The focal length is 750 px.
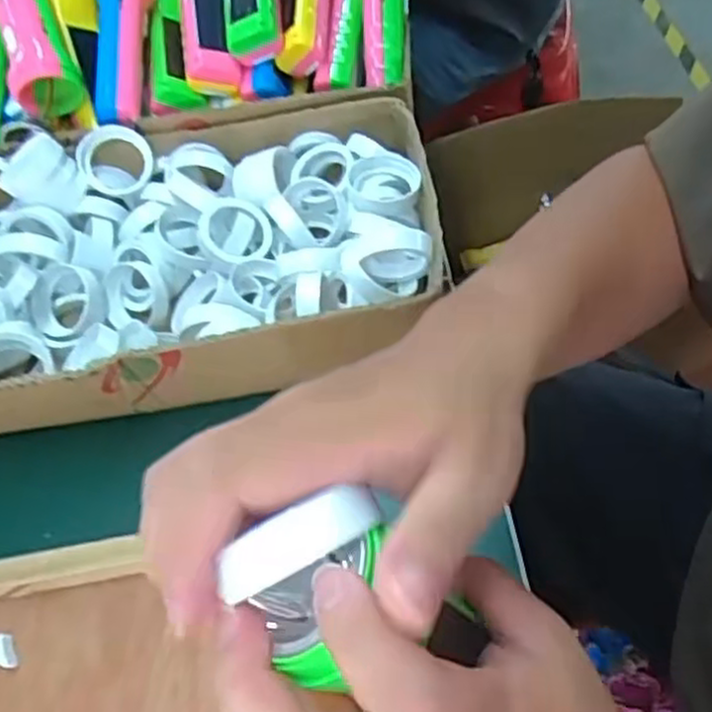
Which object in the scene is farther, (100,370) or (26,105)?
(26,105)

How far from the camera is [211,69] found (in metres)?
0.606

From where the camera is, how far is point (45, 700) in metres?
0.432

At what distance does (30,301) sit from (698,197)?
46.2cm

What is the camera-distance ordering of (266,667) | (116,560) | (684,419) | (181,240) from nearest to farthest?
(266,667)
(116,560)
(684,419)
(181,240)

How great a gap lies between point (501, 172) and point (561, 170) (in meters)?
0.098

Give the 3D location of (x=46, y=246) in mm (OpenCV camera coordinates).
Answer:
(-223, -81, 575)

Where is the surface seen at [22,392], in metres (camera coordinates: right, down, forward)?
(-0.199, 0.021, 0.478)

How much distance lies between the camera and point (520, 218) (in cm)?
123.0

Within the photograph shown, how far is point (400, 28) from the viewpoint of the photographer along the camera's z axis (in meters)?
0.615

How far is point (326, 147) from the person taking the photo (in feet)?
1.900

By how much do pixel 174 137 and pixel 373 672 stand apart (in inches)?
20.44

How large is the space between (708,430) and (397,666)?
418 millimetres

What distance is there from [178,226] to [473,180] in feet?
2.158

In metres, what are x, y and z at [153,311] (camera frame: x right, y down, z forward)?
(-0.144, -0.034, 0.565)

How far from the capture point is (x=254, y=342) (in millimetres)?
470

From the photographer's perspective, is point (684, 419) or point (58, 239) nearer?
point (684, 419)

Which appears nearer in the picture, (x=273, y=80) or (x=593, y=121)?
(x=273, y=80)

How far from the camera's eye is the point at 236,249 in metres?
0.585

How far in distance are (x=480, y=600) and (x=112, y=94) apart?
51.2cm

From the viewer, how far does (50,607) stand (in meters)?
0.460

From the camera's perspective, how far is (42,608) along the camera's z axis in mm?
461

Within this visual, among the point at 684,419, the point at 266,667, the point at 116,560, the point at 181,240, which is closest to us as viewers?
the point at 266,667
